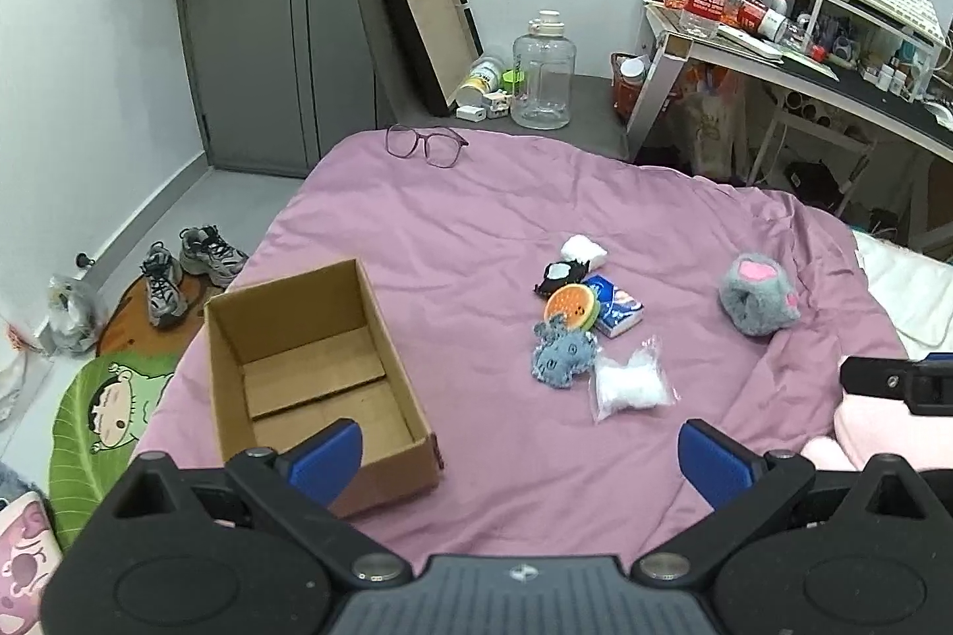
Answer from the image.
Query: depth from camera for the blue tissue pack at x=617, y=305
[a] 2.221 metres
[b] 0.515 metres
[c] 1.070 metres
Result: [b] 0.515 metres
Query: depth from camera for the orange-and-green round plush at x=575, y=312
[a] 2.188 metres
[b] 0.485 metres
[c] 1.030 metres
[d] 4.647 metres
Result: [b] 0.485 metres
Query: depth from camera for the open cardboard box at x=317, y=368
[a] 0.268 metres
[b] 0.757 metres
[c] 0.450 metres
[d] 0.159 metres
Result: [c] 0.450 metres
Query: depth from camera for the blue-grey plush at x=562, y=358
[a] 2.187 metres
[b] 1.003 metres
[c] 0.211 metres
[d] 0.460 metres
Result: [d] 0.460 metres
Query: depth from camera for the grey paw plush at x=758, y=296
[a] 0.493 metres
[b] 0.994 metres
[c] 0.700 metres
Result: [a] 0.493 metres
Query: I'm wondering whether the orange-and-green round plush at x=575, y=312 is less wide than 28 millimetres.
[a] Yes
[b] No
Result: [b] No
